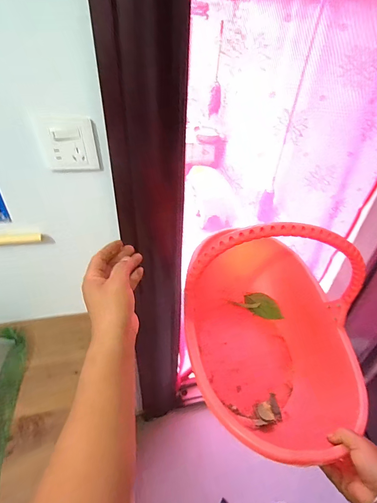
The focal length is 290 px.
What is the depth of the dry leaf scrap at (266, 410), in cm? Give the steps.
Opposite edges: (270, 393), (270, 425)
Actual size: about 6.3 cm
Size in the image = 425 - 393 = 32 px
Depth = focal length * actual size / size in the image = 290 * 6.3 / 32 = 57.1 cm
